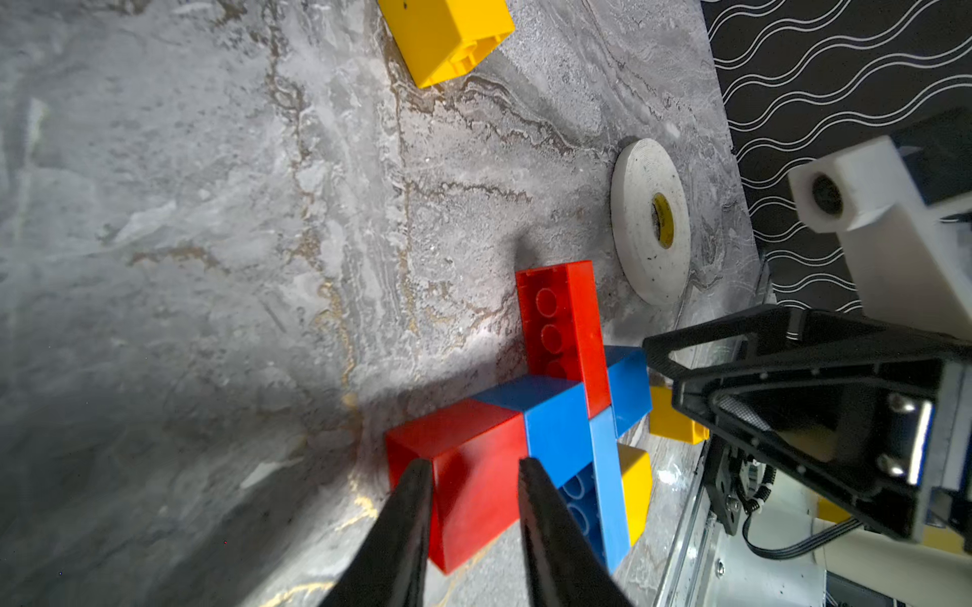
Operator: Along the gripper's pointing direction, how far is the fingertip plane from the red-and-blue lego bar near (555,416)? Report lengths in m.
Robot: Approx. 0.034 m.
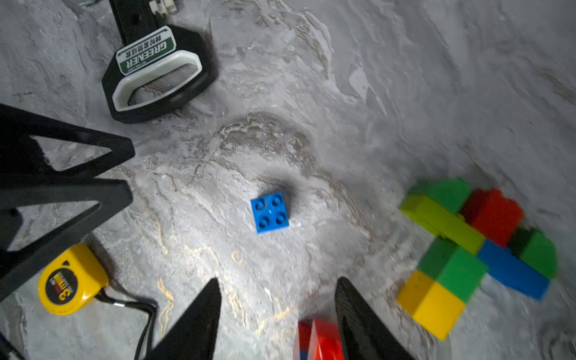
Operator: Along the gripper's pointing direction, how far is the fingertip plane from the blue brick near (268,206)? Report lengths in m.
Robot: Approx. 0.098 m.
